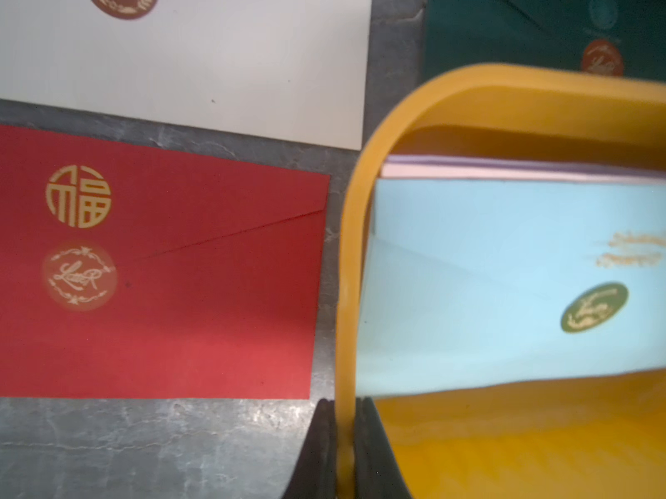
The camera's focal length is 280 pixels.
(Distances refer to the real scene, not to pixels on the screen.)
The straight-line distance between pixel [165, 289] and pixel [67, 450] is 8cm.
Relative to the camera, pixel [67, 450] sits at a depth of 13cm.
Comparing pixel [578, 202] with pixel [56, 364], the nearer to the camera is pixel [578, 202].
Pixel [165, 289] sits 13cm from the camera.
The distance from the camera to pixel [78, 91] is 12cm.
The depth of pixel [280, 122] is 14cm.
